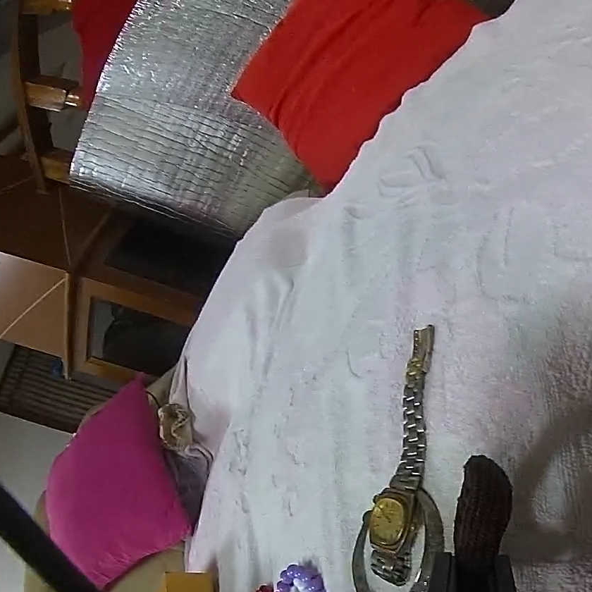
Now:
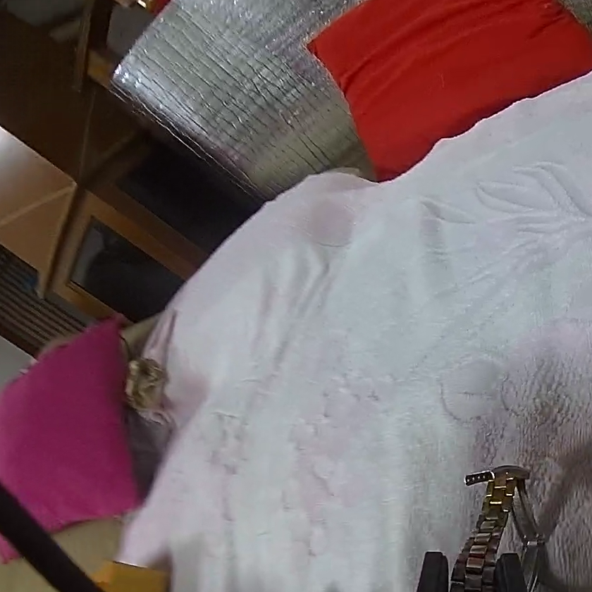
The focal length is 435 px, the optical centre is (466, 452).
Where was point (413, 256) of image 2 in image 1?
[339, 256]
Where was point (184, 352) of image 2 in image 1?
[202, 390]
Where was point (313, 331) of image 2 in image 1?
[284, 341]
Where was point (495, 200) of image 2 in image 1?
[387, 189]
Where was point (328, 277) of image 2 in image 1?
[292, 293]
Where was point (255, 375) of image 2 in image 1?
[254, 391]
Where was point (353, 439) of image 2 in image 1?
[307, 417]
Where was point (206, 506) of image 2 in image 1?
[232, 508]
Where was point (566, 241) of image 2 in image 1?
[426, 206]
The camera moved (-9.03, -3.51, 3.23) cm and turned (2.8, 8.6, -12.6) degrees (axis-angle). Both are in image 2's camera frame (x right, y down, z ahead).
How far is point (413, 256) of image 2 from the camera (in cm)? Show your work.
Match in image 1: (339, 256)
Lens distortion: too large to triangulate
Estimated depth ≈ 33.0 cm
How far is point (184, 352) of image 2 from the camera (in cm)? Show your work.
Match in image 1: (202, 390)
Lens distortion: too large to triangulate
Estimated depth ≈ 57.3 cm
